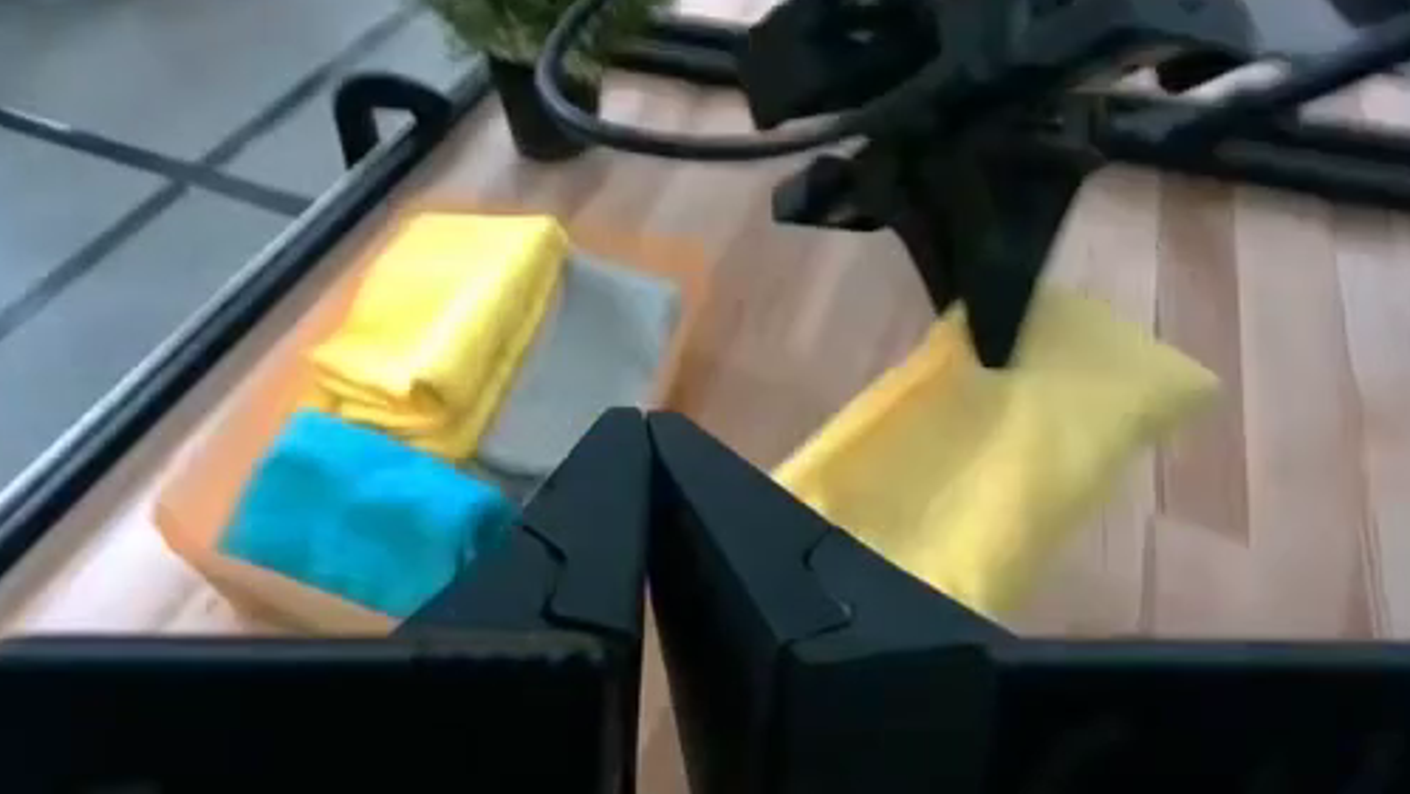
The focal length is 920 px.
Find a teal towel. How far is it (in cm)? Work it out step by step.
Position in the image: (363, 518)
Edge pixels: (343, 594), (401, 441)
Span in pixels = √((401 − 343)² + (594 − 441)²) = 164 px
True span ≈ 7.1 cm
Depth = focal length × true span ÷ span in pixels = 920 × 7.1 ÷ 164 = 39.8 cm
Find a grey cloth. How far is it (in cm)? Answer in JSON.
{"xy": [608, 326], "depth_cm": 49.0}
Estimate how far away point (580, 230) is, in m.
0.628
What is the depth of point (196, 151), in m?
2.311
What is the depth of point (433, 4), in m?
0.612
